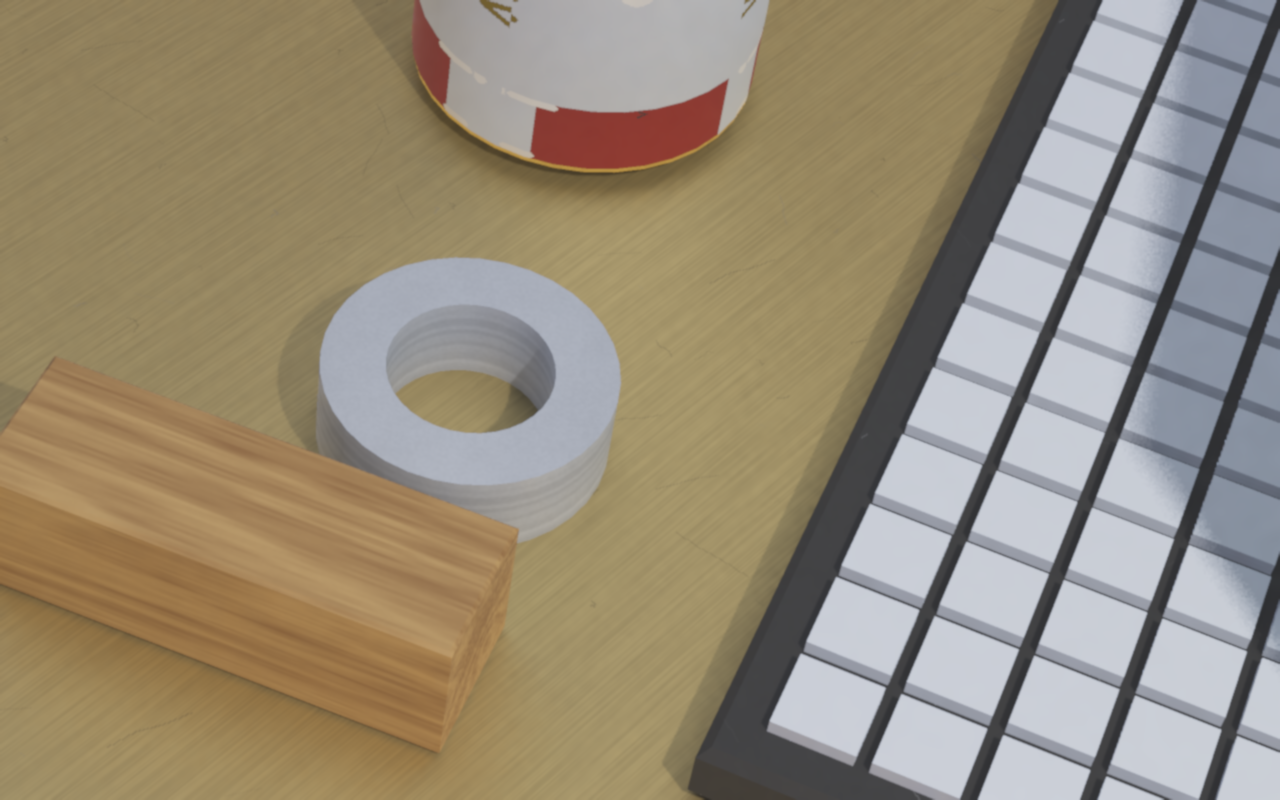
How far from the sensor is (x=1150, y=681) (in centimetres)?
51.4

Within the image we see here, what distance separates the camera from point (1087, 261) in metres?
0.581

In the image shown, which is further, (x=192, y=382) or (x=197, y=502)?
(x=192, y=382)

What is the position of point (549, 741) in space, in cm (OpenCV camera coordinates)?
(-1.6, 6.0, 51.0)

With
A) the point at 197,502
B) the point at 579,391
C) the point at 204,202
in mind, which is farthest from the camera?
the point at 204,202

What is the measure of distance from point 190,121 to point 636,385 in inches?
4.43

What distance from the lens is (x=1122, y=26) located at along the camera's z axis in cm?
63.2

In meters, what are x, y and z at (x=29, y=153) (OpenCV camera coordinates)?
(-0.124, -0.050, 0.588)

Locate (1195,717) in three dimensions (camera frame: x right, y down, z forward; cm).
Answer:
(9.9, 5.7, 51.4)

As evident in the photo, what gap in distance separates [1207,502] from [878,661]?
0.078 m

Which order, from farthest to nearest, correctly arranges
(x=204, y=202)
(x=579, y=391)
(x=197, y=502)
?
(x=204, y=202) > (x=579, y=391) > (x=197, y=502)

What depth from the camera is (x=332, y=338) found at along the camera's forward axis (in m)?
0.540

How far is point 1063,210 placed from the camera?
0.590 meters

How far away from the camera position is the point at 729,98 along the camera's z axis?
60.4 centimetres

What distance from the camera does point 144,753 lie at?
0.498 m

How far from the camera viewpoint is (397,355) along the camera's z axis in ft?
1.802

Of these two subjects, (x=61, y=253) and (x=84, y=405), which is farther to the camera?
(x=61, y=253)

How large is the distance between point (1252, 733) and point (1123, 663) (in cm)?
2.6

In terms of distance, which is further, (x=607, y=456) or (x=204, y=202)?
(x=204, y=202)

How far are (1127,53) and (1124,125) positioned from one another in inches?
0.91

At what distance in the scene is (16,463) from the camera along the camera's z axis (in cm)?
49.8

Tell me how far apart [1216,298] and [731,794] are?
155mm

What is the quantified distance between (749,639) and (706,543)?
0.023 m
